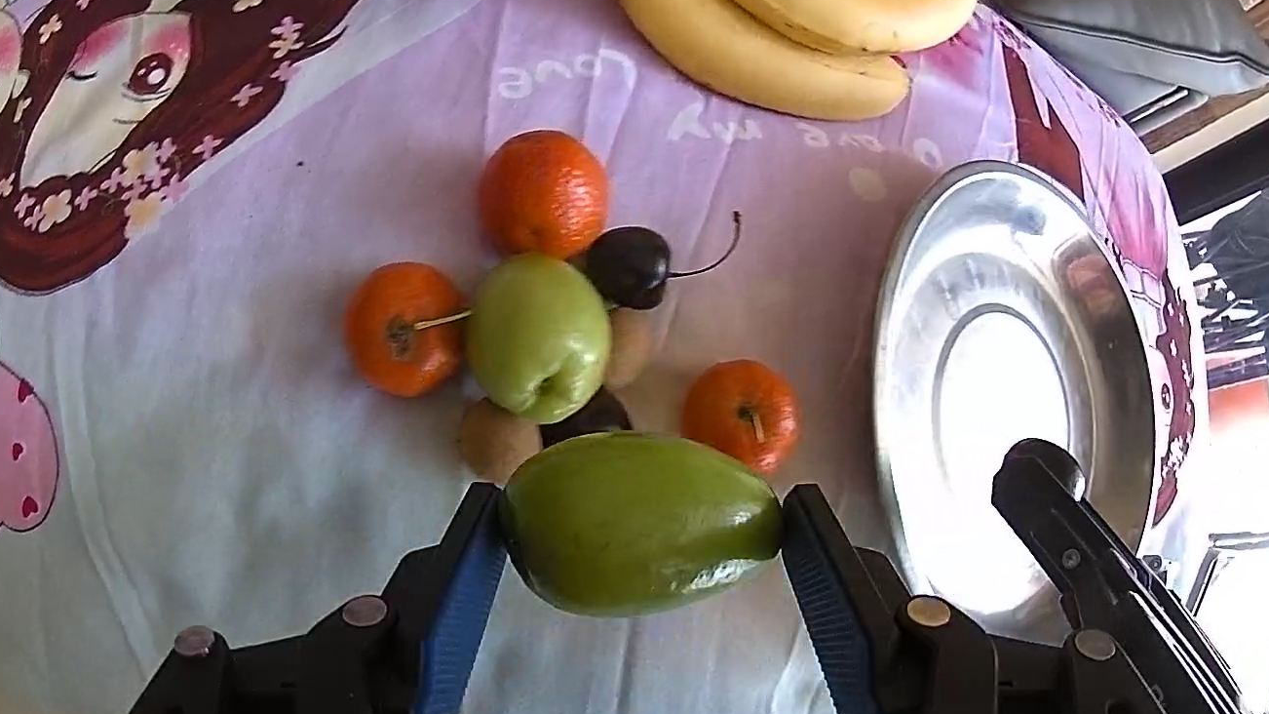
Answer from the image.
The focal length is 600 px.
Suppose both were swapped for identical balls at the same spots. Which ball would appear larger, the stemmed cherry near (631,266) or the green mango near (643,525)?
1) the stemmed cherry
2) the green mango
2)
If a depth cutoff kept only the closer of the green mango near (643,525) and the stemmed cherry near (631,266), would the green mango near (643,525) be kept?
1) yes
2) no
1)
If a banner gradually covered the image from the top down, which of the green apple near (538,335) or the green mango near (643,525) would be hidden first?
1) the green mango
2) the green apple
2)
